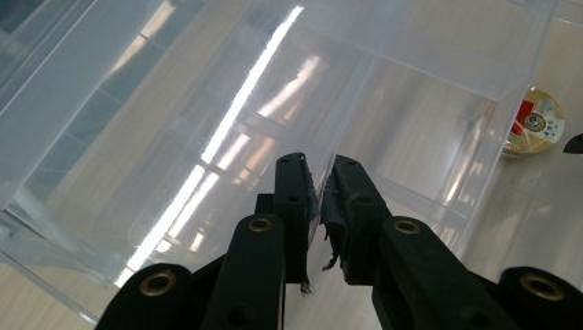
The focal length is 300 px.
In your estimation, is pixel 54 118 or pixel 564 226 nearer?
pixel 564 226

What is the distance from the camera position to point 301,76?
0.315 metres

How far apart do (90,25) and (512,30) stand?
0.464 meters

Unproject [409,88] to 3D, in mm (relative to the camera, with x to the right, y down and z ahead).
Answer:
(122, -80, 310)

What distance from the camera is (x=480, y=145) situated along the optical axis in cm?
28.7

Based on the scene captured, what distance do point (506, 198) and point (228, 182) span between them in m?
0.262

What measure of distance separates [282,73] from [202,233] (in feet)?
0.596

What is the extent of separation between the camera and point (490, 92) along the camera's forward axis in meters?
0.300

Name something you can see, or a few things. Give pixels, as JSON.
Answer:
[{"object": "clear plastic bin", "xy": [289, 88]}]

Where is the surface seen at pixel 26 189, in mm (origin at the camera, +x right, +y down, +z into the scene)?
(-271, 24, 303)

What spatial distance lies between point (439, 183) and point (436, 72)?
12.0 centimetres

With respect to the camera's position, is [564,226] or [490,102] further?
[490,102]

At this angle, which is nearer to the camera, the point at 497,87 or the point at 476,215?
the point at 476,215

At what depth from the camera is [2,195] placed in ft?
0.947

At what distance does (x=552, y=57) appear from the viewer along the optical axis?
31.2cm

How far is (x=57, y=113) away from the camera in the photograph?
12.21 inches

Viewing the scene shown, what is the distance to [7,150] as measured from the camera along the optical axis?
11.58 inches

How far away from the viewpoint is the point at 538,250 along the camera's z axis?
25.9cm
